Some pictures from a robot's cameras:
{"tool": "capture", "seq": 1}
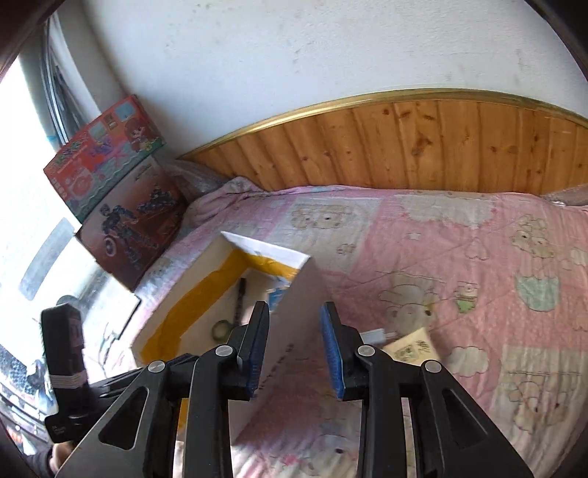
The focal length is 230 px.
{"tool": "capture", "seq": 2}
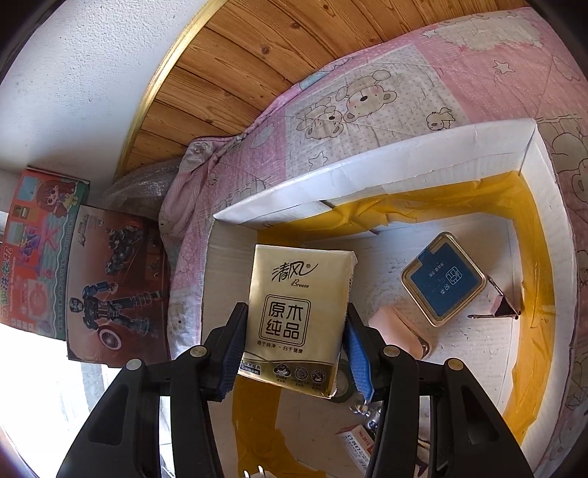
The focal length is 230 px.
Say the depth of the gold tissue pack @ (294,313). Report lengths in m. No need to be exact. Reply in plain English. The z-distance from the camera to the gold tissue pack @ (294,313) is 0.11m.
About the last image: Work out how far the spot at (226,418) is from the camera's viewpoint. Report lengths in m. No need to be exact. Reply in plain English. From the lens, the spot at (226,418) is about 0.16m away.
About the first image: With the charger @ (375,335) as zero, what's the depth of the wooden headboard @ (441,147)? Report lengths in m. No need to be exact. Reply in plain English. How much farther the wooden headboard @ (441,147) is than the charger @ (375,335) from the camera: 0.09m.
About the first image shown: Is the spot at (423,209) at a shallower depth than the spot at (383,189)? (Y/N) Y.
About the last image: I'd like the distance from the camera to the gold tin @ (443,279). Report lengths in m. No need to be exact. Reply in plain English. The range from the camera to the gold tin @ (443,279) is 0.12m.
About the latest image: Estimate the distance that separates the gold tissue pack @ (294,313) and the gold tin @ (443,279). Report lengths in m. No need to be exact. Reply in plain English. A string stretched from the gold tissue pack @ (294,313) to the gold tin @ (443,279) would measure 0.10m.
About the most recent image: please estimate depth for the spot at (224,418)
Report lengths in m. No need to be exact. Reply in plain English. Relative to the camera, the spot at (224,418) sits at a depth of 0.16m.
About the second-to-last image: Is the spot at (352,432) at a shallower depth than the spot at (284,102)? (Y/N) Y.
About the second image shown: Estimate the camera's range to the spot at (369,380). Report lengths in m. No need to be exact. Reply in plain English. In camera coordinates, the spot at (369,380) has a depth of 0.07m.
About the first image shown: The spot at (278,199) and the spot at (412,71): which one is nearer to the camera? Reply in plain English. The spot at (278,199) and the spot at (412,71) differ in depth, and the closer of them is the spot at (412,71).
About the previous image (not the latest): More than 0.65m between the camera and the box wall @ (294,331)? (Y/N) N.
